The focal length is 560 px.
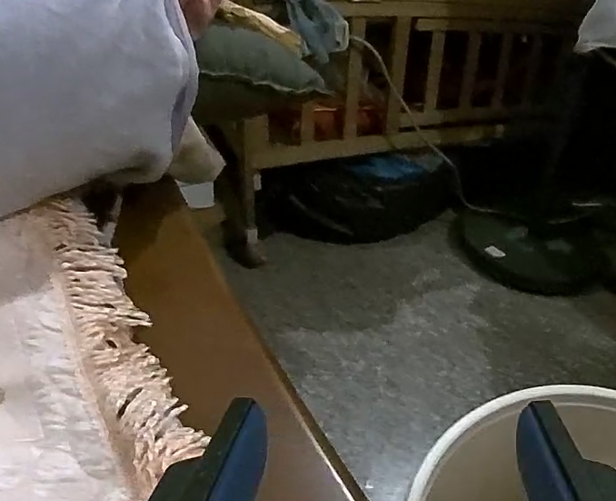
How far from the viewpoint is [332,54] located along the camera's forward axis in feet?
3.21

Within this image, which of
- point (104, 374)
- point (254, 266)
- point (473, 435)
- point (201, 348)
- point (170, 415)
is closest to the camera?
point (170, 415)

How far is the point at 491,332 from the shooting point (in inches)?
38.20

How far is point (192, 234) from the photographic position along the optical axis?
403 millimetres

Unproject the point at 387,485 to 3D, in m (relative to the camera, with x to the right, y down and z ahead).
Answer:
(0.103, 0.323, 0.717)

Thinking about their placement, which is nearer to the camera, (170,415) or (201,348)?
(170,415)

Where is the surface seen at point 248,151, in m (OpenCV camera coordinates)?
(-0.112, -0.182, 1.020)

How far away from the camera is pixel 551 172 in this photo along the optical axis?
42.77 inches

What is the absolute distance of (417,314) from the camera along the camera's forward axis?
3.328 feet

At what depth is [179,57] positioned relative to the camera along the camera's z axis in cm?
36.3

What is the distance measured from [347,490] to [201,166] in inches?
12.11

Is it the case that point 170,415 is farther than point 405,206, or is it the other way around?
point 405,206

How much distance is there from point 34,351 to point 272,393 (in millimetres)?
135

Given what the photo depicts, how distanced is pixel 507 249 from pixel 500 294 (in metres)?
0.11

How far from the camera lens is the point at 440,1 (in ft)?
3.20

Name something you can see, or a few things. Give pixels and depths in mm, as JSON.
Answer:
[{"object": "brown wooden bed rail", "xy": [306, 441], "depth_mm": 256}]

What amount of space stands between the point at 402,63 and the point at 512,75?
0.29 metres

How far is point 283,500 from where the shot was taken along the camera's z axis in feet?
0.75
